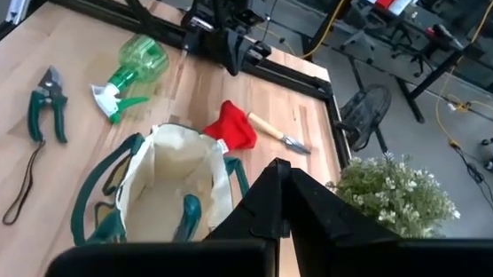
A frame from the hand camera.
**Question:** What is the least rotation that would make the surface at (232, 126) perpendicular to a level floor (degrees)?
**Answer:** 66°

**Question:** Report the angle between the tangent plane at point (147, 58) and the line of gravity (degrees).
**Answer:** 52°

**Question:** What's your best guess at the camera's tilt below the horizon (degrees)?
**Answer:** 45°

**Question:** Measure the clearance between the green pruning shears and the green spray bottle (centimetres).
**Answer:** 4.3 centimetres

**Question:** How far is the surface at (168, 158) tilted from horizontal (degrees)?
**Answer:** 88°

